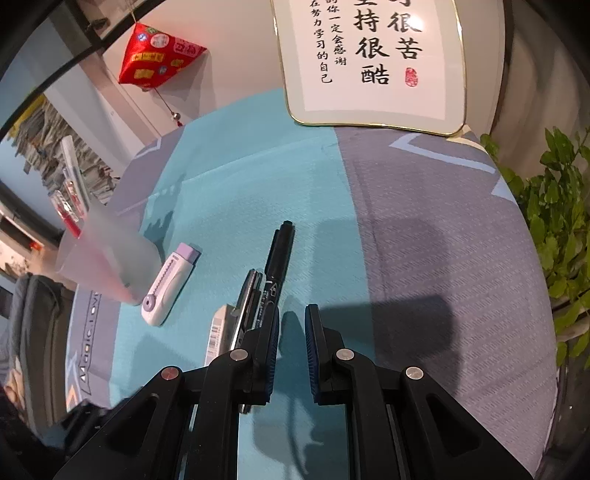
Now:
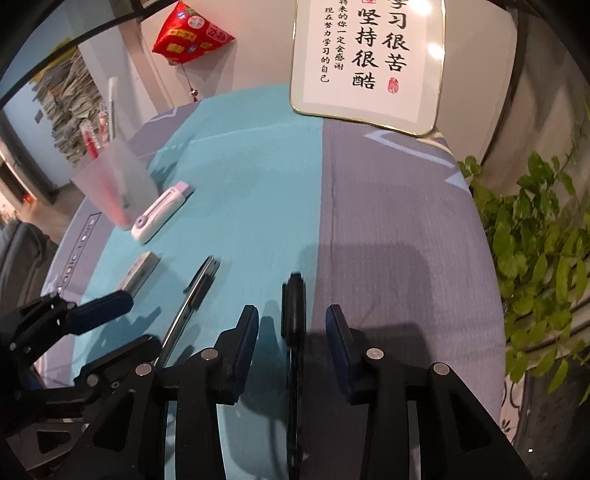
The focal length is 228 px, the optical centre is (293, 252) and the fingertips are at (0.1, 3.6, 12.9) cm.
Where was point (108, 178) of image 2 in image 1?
[98, 256]
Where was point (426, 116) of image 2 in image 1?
[455, 111]
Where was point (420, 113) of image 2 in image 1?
[447, 108]
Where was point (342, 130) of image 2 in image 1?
[363, 142]
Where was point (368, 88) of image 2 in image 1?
[382, 83]
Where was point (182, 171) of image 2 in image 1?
[181, 226]
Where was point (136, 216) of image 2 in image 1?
[142, 294]
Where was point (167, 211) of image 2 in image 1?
[175, 286]
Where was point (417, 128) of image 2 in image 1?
[447, 127]
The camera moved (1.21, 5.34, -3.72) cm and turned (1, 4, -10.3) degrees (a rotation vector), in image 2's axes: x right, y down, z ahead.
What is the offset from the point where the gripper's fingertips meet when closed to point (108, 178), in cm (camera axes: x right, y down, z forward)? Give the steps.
Same point in image 1: (98, 256)
Lens distortion: too large to triangulate
Depth ≈ 15.7 cm
Right of the camera ≈ -17.8 cm
Down from the camera ≈ -7.1 cm
From the fingertips = (right, down, depth) - fingertips = (-17.8, -7.1, 15.7) - (0.1, 3.6, 12.9) = (-17.9, -10.7, 2.8) cm
Between the fingers? no
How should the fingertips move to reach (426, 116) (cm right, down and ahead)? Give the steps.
Same point in image 1: (455, 111)
Lens distortion: too large to triangulate
Depth ≈ 19.7 cm
Right of the camera ≈ 15.6 cm
Down from the camera ≈ -15.8 cm
From the fingertips = (right, down, depth) - fingertips = (15.6, -15.8, 19.7) - (0.1, 3.6, 12.9) = (15.5, -19.4, 6.8) cm
Between the fingers? no
